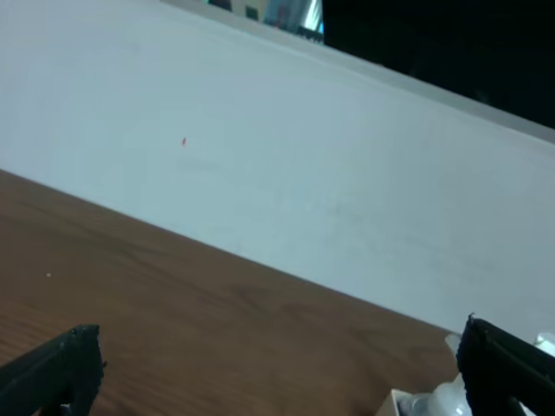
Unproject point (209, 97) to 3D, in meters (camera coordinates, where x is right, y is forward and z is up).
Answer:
(-0.105, 0.581, 0.171)

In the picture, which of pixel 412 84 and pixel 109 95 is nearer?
pixel 412 84

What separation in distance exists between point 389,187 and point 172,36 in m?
0.403

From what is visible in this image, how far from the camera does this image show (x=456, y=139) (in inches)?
22.12

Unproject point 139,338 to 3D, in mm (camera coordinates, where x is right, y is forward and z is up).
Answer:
(-164, 441, -154)

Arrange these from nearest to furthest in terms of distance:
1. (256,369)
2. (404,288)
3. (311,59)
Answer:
(256,369)
(311,59)
(404,288)

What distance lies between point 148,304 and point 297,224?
0.272 metres

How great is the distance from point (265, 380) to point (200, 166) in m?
0.346

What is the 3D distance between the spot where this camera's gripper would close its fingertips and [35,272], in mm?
497

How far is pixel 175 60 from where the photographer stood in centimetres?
56.6

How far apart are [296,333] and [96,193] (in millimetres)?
427

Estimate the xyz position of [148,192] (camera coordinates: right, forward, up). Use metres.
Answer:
(-0.226, 0.654, 0.027)

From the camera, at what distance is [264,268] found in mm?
671

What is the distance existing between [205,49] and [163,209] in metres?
0.279

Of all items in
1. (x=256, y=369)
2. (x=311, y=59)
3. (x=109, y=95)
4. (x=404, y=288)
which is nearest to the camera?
(x=256, y=369)

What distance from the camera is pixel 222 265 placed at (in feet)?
2.083

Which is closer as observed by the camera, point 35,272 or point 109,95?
point 35,272

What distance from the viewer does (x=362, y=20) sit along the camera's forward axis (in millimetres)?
593

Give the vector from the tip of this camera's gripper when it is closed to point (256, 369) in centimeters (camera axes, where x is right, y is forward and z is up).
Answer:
(-2.4, 36.0, -16.3)

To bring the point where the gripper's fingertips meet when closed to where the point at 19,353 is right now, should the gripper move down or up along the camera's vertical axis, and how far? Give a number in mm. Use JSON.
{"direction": "down", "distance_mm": 113}

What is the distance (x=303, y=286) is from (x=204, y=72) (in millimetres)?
389

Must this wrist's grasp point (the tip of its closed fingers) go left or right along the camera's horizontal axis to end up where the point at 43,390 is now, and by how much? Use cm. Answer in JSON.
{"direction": "left", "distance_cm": 4.3}

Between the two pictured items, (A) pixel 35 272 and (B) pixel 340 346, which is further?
(B) pixel 340 346

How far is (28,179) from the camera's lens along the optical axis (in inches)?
26.52

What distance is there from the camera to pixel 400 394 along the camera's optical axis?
367mm

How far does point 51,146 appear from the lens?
64.4cm

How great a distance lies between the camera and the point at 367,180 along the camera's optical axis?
60.1 cm
